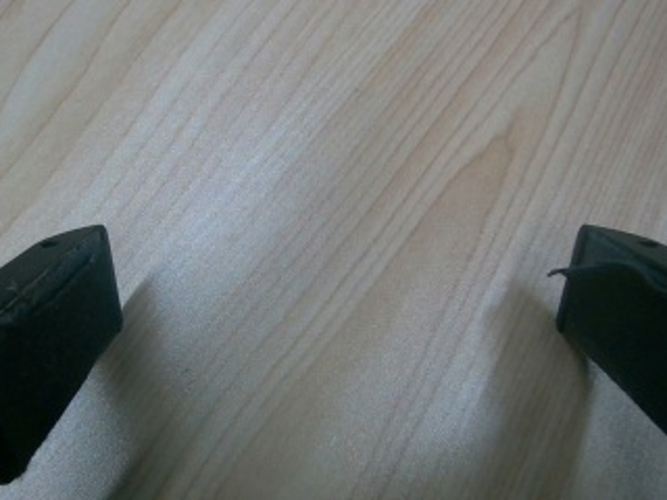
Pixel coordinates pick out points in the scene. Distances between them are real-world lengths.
**dist the spot at pixel (636,42) to the spot at pixel (442,463)?**
12.5cm

**The spot at pixel (347,442) vs the spot at pixel (636,42): is the first one nearer the camera? (Y/N)**
Y

**Depth estimate for the spot at pixel (442,463), please.**
8.5cm

**Compare the depth of the spot at pixel (328,28) and the spot at pixel (157,273); which is closer to the camera?**
the spot at pixel (157,273)

**Where along the depth axis is the spot at pixel (440,309), counting from the camera?**
9.7cm

**Give me the range from the camera to the spot at pixel (334,473).**
8.4cm

